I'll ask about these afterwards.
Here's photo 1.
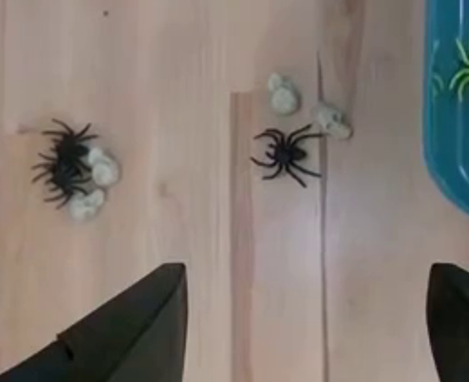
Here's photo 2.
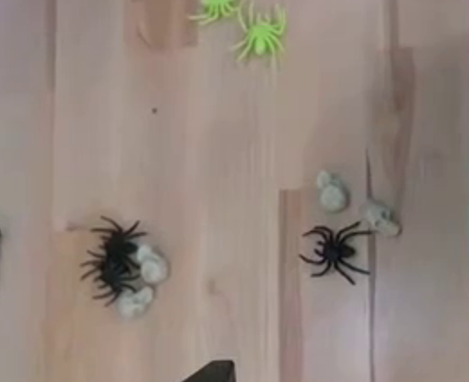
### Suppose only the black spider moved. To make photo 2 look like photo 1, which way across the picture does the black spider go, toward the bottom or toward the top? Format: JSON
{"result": "toward the top"}

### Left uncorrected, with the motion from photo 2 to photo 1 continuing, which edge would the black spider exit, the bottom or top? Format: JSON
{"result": "top"}

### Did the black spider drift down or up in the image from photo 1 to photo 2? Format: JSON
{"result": "down"}

